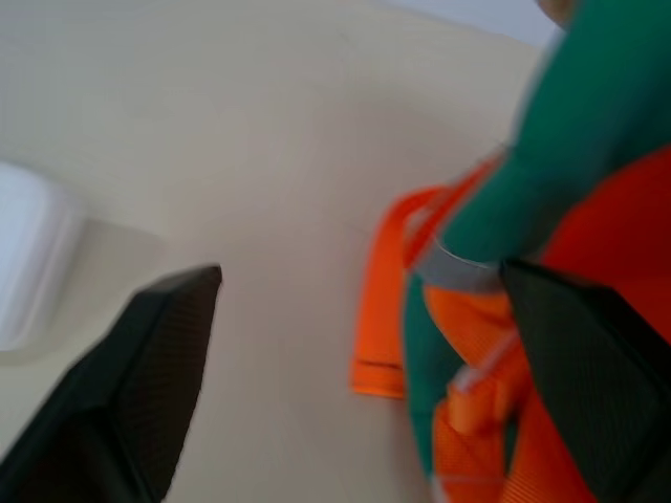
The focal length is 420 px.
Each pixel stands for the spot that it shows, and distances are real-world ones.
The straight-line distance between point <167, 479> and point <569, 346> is 7 centimetres.
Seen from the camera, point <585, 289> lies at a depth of 7 centimetres.
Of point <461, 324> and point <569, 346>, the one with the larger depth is point <461, 324>.
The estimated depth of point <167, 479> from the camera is 7 centimetres.
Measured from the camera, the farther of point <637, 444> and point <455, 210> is point <455, 210>.
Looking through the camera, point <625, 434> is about 6 centimetres away.
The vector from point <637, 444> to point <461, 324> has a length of 5 centimetres.
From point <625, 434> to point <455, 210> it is 5 centimetres.
